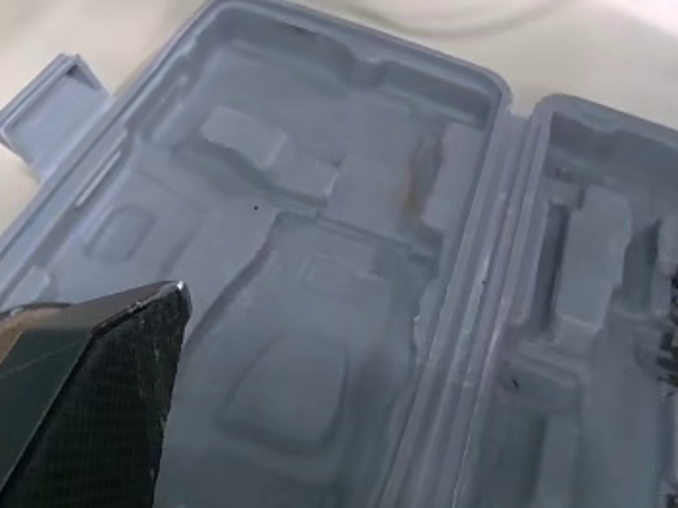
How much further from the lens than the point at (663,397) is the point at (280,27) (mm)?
About 67 millimeters.
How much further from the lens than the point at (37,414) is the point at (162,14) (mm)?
About 240 millimeters.
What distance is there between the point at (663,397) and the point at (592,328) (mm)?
About 29 millimeters.
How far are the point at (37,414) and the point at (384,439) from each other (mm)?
About 141 millimeters.
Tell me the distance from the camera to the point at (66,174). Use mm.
About 223 millimeters.
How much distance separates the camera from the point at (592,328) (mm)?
About 224 millimeters.
